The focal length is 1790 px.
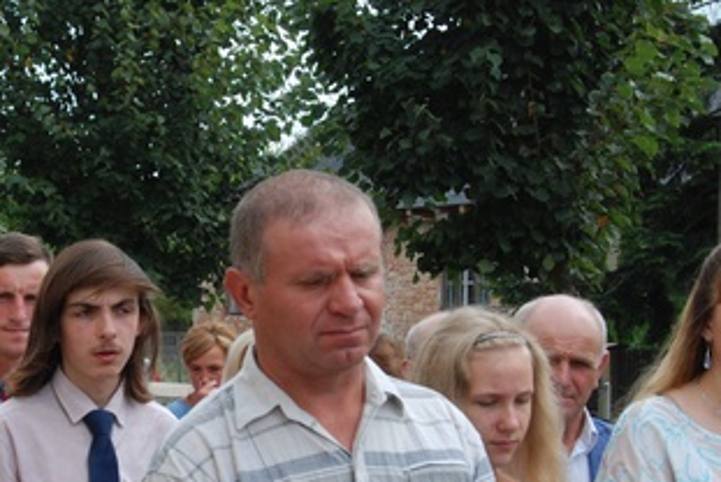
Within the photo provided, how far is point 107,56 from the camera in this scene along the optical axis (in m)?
14.1

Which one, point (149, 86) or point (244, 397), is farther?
point (149, 86)

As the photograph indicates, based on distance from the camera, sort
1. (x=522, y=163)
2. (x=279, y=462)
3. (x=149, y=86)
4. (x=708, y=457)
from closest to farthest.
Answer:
1. (x=279, y=462)
2. (x=708, y=457)
3. (x=522, y=163)
4. (x=149, y=86)

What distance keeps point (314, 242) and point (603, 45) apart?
7.60 meters

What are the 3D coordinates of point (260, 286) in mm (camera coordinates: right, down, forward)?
(-177, 80, 3181)

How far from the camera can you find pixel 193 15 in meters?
14.4

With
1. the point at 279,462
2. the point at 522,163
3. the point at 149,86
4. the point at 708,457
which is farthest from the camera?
the point at 149,86

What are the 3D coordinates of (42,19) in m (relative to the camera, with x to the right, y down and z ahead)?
(-2.53, -1.77, 14.23)

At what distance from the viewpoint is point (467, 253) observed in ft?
35.6

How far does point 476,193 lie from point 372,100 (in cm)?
83

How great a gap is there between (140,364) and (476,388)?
0.96 metres

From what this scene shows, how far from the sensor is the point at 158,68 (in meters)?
14.2

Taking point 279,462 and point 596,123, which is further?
point 596,123

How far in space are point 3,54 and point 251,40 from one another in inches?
83.8

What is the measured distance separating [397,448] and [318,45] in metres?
7.93

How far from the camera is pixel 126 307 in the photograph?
4.58 metres

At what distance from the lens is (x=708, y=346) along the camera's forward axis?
180 inches

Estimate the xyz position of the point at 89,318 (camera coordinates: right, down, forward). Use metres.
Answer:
(-0.69, 0.20, 4.51)

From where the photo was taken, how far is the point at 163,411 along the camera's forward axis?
472 centimetres

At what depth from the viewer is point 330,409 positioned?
125 inches

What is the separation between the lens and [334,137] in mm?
10939

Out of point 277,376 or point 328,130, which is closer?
point 277,376

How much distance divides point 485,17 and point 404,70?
55 cm
